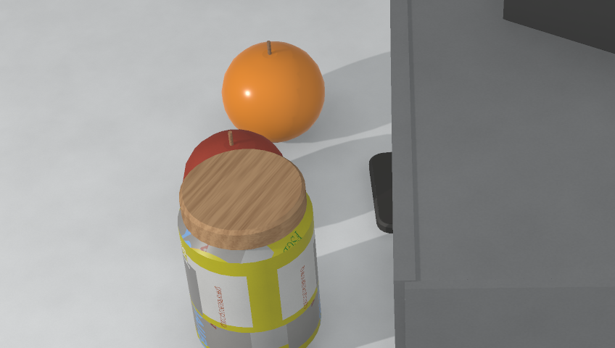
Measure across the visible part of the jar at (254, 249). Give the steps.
Real size ≈ 7.3 cm
Edge pixels: (183, 255), (314, 245)
Size in the image = √((314 - 183)² + (255 - 245)²) = 131 px
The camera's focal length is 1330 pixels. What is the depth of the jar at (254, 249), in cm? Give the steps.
Distance = focal length · real size / size in the image = 1330 · 7.3 / 131 = 74.1 cm
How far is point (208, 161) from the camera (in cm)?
74.6
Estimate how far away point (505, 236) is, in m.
0.461
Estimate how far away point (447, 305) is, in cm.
45.0
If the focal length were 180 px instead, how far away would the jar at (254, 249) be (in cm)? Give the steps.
Distance = focal length · real size / size in the image = 180 · 7.3 / 131 = 10.0 cm
